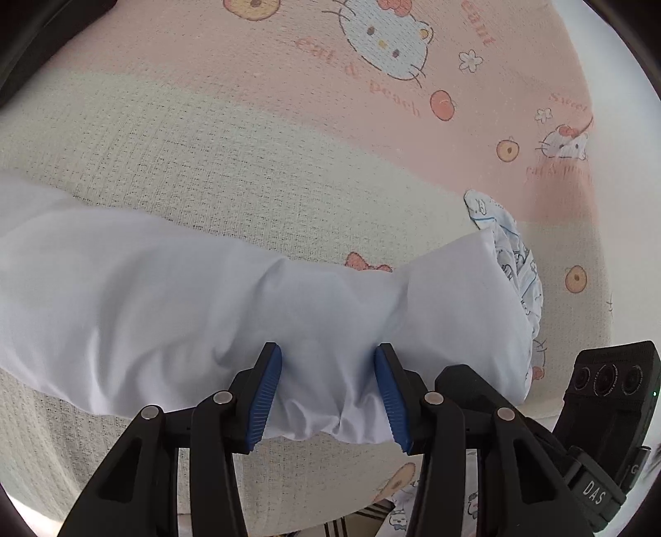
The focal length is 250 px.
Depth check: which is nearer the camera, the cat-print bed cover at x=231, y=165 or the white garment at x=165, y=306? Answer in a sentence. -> It's the white garment.
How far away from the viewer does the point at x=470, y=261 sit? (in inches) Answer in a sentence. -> I'd say 4.8 inches.
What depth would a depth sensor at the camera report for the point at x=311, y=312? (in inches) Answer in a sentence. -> The camera is 5.2 inches from the point at x=311, y=312.
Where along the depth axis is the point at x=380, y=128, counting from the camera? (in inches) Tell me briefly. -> Close to 8.9 inches.
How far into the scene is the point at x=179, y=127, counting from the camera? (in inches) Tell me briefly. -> About 4.8 inches from the camera.
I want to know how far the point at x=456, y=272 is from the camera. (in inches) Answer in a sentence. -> I'd estimate 4.9 inches.
